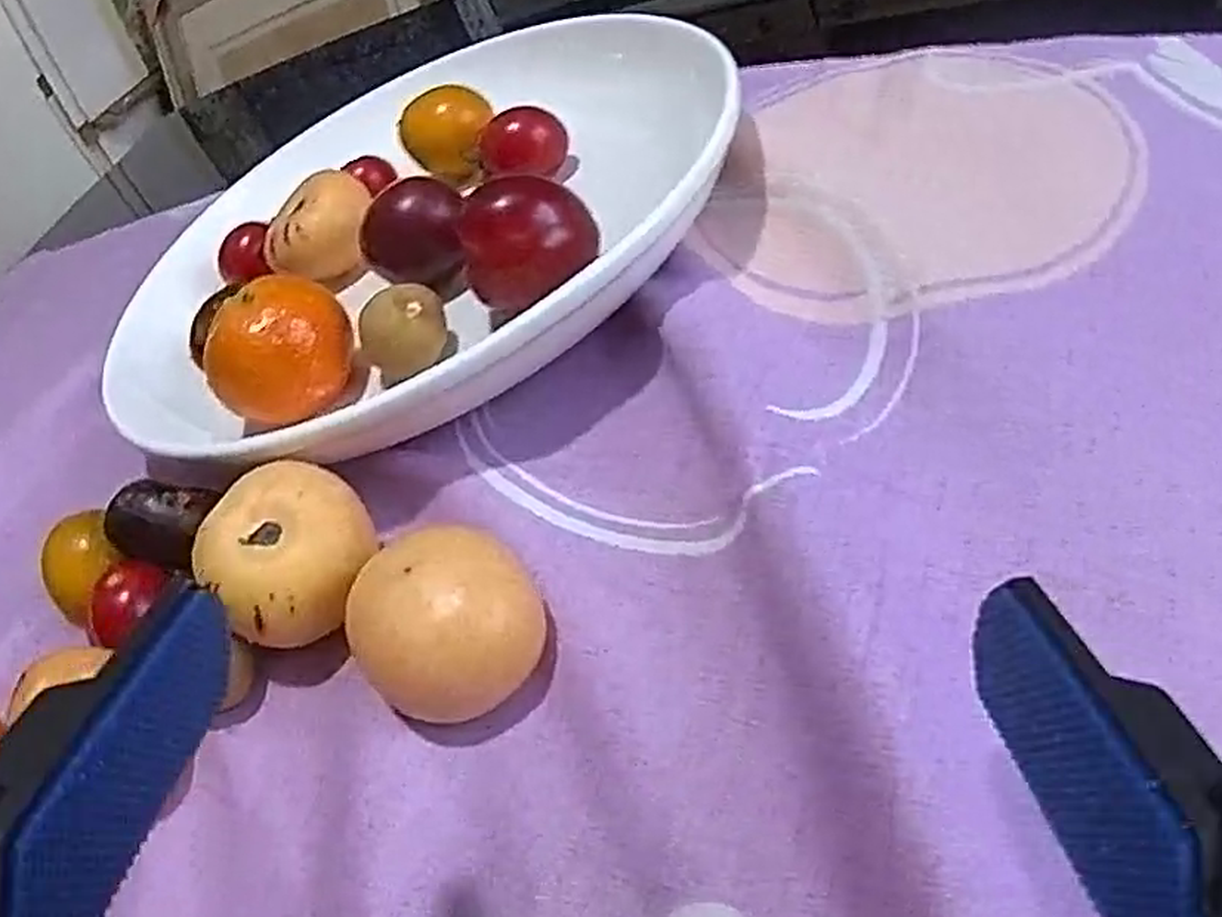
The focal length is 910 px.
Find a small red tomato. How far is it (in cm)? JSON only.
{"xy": [520, 139], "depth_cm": 32.3}
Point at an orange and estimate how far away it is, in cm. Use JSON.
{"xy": [281, 333], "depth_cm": 25.6}
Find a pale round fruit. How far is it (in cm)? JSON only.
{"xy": [446, 620], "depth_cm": 17.2}
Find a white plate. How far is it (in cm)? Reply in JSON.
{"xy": [642, 93], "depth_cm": 34.3}
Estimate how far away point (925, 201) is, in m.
0.258
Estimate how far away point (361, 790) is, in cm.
17.5
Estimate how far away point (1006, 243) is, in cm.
23.1
